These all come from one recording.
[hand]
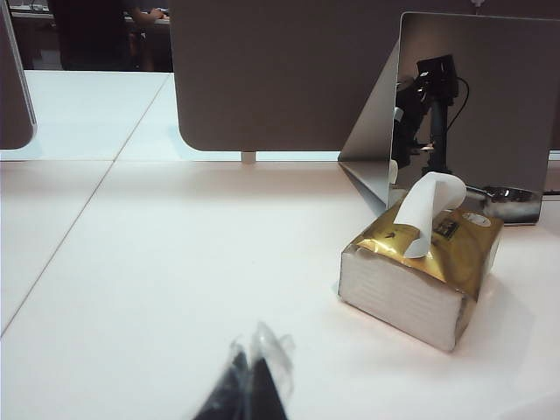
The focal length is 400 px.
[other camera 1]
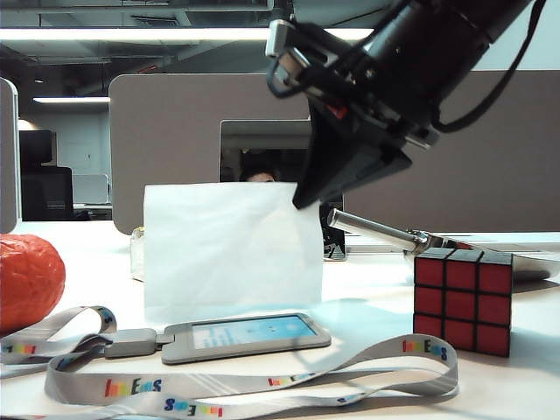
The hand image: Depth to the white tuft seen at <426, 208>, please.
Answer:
around 302 mm
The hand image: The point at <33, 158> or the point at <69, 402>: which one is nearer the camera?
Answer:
the point at <69, 402>
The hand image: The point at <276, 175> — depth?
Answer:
around 582 mm
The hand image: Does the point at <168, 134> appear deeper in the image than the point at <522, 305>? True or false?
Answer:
true
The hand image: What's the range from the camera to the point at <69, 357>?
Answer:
around 283 mm
